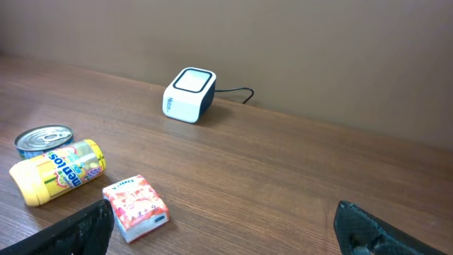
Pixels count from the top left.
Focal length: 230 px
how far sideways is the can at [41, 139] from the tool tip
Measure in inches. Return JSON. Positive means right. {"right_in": -11.2}
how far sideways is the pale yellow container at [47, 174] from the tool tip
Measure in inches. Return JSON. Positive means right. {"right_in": -8.3}
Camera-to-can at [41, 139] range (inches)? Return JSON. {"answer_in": 13.8}
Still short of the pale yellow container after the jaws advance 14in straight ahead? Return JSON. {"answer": false}
